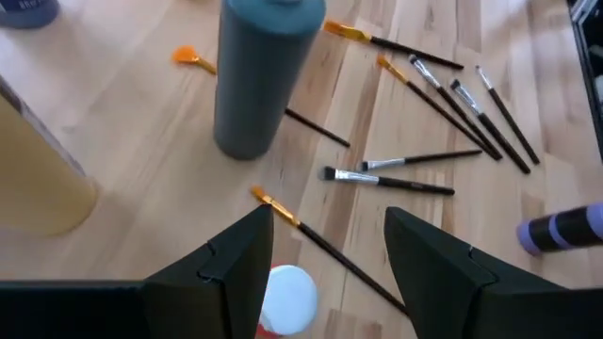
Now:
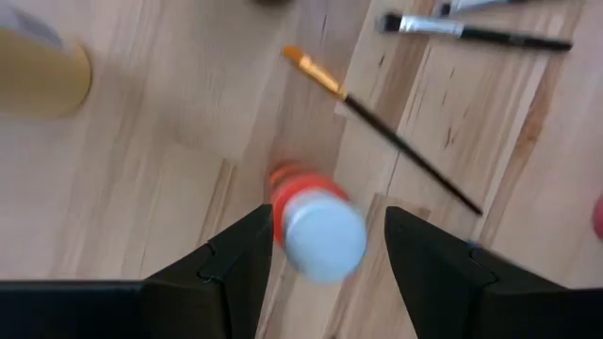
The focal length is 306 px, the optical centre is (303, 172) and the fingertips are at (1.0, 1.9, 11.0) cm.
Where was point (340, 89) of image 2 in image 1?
[295, 219]
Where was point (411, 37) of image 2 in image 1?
[344, 184]
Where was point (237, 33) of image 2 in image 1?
[217, 177]
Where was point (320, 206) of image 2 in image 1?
[286, 268]
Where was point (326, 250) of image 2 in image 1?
[289, 299]
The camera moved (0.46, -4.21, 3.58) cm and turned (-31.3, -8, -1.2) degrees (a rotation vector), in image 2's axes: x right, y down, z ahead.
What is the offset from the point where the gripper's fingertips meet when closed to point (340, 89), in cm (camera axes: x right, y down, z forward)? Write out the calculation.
In image 1: (295, 219)
Lens distortion: small
With the camera's turn undone = (295, 219) rotated by (31.3, 8, 1.2) degrees = (341, 45)
Parallax in y = 45 - 89 = -44 px
Pixels from centre = 45 - 172 = -127 px
Depth = (focal length * move down - pixels from centre * move ahead) / parallax = (306 * (-4.21) - (-127) * 3.58) / (-44) = (-1288.26 - (-454.66)) / (-44) = -833.6 / (-44) = 18.9 cm
Right of the camera = (x - centre x) * depth / focal length = (340 - 303) * 18.9 / 306 = 2.3 cm
Down from the camera = (y - centre y) * depth / focal length = (89 - 172) * 18.9 / 306 = -5.1 cm
From the fingertips = (right, down, depth) - fingertips = (2.3, -5.1, 18.9) - (1.0, 1.9, 11.0) = (1.3, -7.0, 7.9) cm
Between the fingers? no
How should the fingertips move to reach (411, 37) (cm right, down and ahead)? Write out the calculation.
In image 1: (344, 184)
Lens distortion: small
With the camera's turn undone = (344, 184) rotated by (31.3, 8, 1.2) degrees = (401, 1)
Parallax in y = 1 - 37 = -36 px
Pixels from centre = 1 - 172 = -171 px
Depth = (focal length * move down - pixels from centre * move ahead) / parallax = (306 * (-4.21) - (-171) * 3.58) / (-36) = (-1288.26 - (-612.18)) / (-36) = -676.08 / (-36) = 18.8 cm
Right of the camera = (x - centre x) * depth / focal length = (411 - 303) * 18.8 / 306 = 6.6 cm
Down from the camera = (y - centre y) * depth / focal length = (37 - 172) * 18.8 / 306 = -8.3 cm
From the fingertips = (right, down, depth) - fingertips = (6.6, -8.3, 18.8) - (1.0, 1.9, 11.0) = (5.6, -10.2, 7.8) cm
Between the fingers? no
